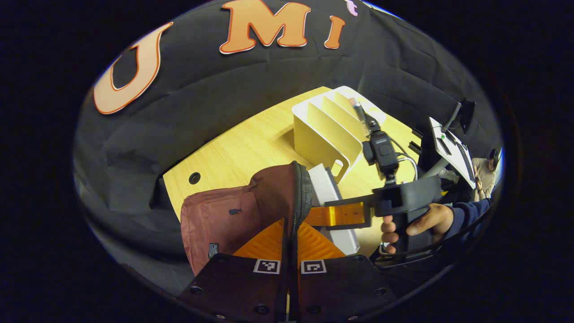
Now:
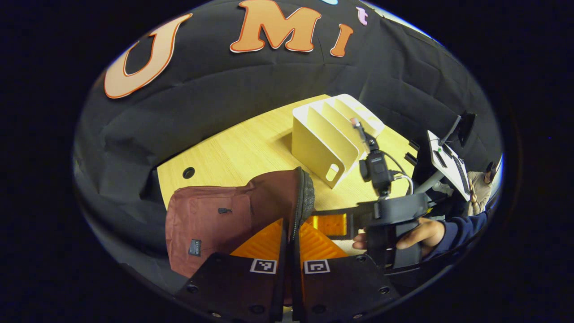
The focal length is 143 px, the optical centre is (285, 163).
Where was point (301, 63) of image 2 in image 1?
[296, 58]
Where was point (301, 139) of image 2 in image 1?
[302, 136]
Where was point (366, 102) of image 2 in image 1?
[366, 91]
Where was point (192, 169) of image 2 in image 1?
[197, 174]
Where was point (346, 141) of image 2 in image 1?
[348, 135]
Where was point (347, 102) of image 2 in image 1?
[346, 94]
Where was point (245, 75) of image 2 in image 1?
[240, 75]
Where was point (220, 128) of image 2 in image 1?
[221, 130]
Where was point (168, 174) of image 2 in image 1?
[175, 181]
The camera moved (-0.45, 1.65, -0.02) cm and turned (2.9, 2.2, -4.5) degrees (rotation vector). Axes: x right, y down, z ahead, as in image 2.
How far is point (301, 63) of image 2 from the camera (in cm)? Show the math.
Match in image 1: (296, 58)
Lens distortion: too large to triangulate
Estimated depth ≈ 48.5 cm
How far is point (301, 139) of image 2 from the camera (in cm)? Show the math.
Match in image 1: (302, 136)
Lens distortion: small
Without the rotation = (302, 136) rotated by (-2.9, -2.2, 4.5) degrees = (298, 145)
Shift in y = 145 − 139 = 6 px, too small to triangulate
Estimated depth ≈ 43.3 cm
